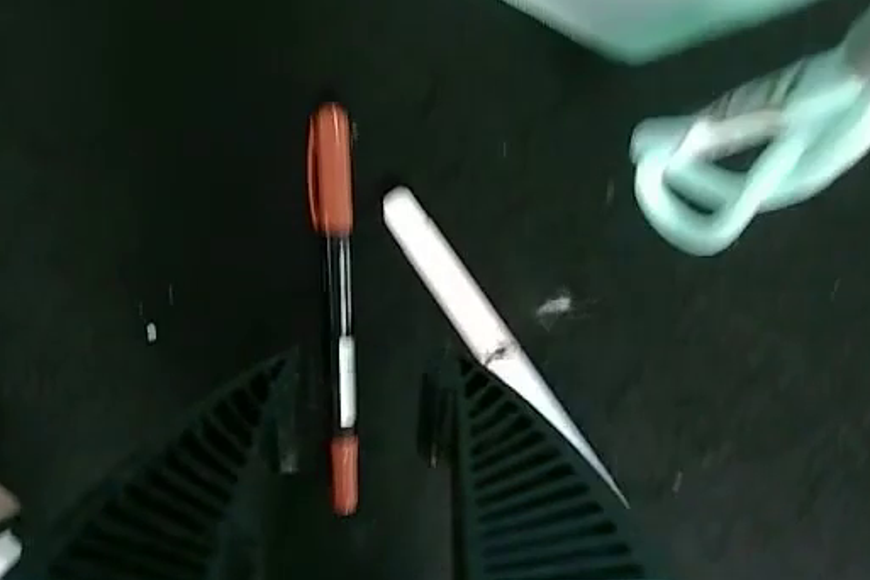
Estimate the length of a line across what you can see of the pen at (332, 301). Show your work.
True size ≈ 15.1 cm
Edges: (327, 104), (339, 514)
Size in the image = √((339 - 327)² + (514 - 104)²) = 410 px
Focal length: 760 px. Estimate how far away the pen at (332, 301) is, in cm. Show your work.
Depth = focal length × true size / size in the image = 760 × 15.1 / 410 = 28.0 cm
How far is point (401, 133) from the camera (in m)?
0.279
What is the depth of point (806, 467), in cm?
28.6
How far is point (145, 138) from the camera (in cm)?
27.9
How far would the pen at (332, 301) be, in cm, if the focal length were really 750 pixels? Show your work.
Depth = focal length × true size / size in the image = 750 × 15.1 / 410 = 27.6 cm
